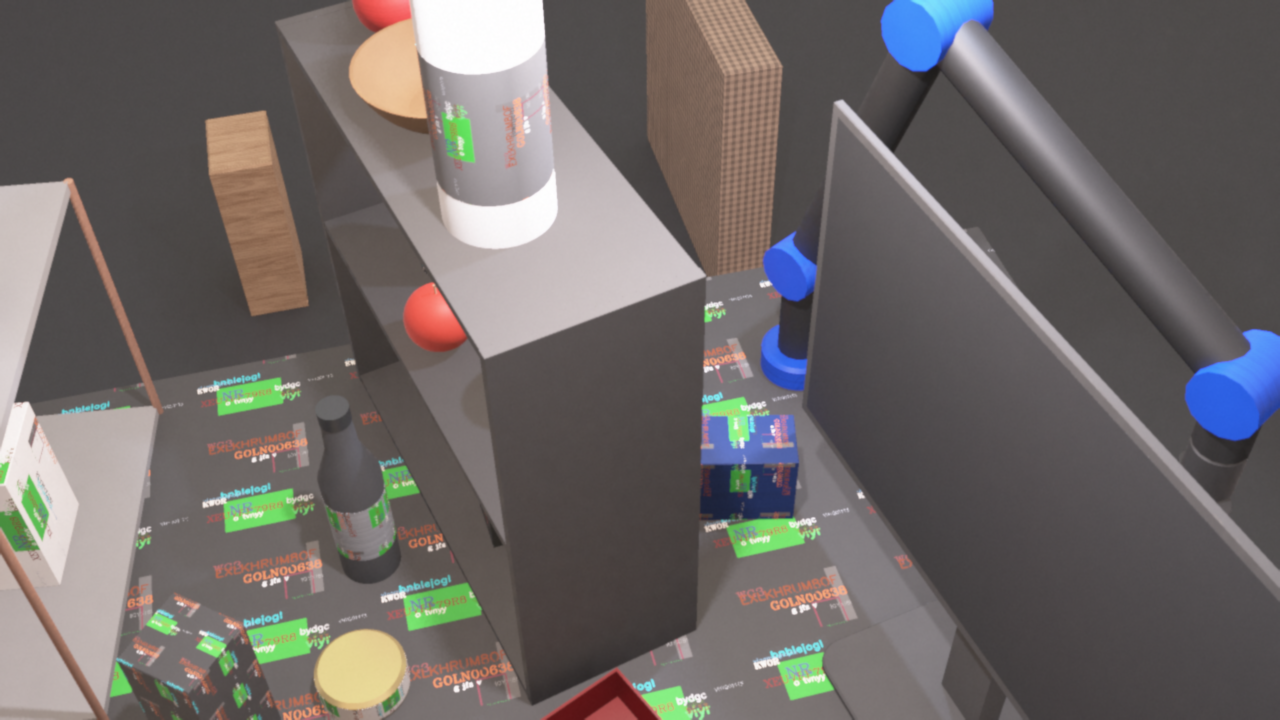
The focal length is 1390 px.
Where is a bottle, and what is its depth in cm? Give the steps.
Position in the image: (355, 497)
Opposite edges: (322, 496), (383, 481)
Apparent size = √((383 − 322)² + (496 − 481)²) = 63 px
True size ≈ 5.8 cm
Distance = focal length × true size ÷ apparent size = 1390 × 5.8 ÷ 63 = 128.0 cm
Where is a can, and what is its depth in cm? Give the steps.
Position in the image: (362, 675)
Opposite edges: (314, 674), (409, 674)
Apparent size = 409 − 314 = 95 px
True size ≈ 8.7 cm
Distance = focal length × true size ÷ apparent size = 1390 × 8.7 ÷ 95 = 127.3 cm
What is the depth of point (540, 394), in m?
1.010
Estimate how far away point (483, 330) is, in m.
0.977
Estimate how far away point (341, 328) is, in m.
2.774
